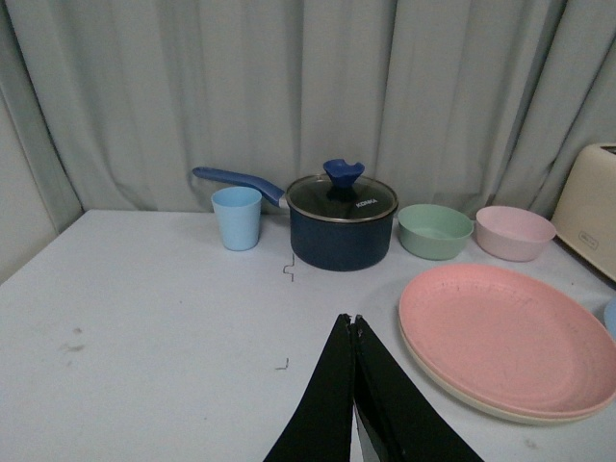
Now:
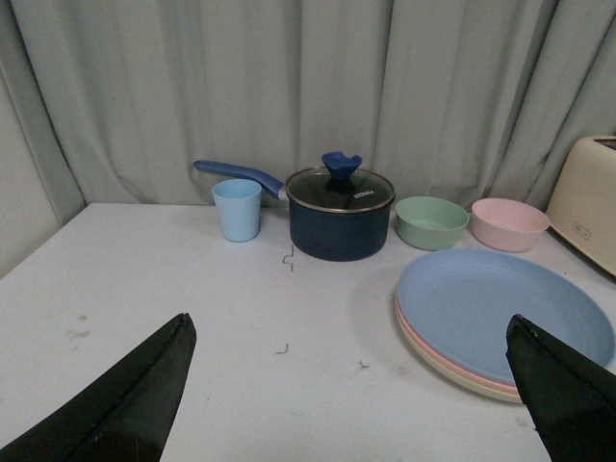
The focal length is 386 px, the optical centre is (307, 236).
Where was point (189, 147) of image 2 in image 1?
[188, 154]
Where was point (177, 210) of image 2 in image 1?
[176, 217]
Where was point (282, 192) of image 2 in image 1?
[283, 199]
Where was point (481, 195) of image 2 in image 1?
[486, 203]
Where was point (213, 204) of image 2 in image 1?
[212, 211]
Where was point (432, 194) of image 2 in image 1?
[435, 202]
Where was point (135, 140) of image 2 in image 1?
[133, 146]
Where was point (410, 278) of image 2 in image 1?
[414, 290]
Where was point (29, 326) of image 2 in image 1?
[22, 340]
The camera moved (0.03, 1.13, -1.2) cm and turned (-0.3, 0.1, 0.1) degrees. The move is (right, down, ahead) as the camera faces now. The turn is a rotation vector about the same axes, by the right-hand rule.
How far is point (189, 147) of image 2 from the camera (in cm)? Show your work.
Match in image 1: (188, 154)
Lens distortion: small
Without the rotation = (188, 154) rotated by (0.3, -0.1, -0.1) degrees = (187, 152)
Shift in y = 152 - 147 = 5 px, too small to triangulate
Depth by eye ≈ 64.7 cm
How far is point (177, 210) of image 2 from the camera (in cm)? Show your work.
Match in image 1: (176, 217)
Lens distortion: small
Without the rotation = (176, 217) rotated by (0.3, -0.1, -0.1) degrees = (175, 215)
Shift in y = 215 - 210 = 5 px, too small to triangulate
Depth by eye ≈ 71.7 cm
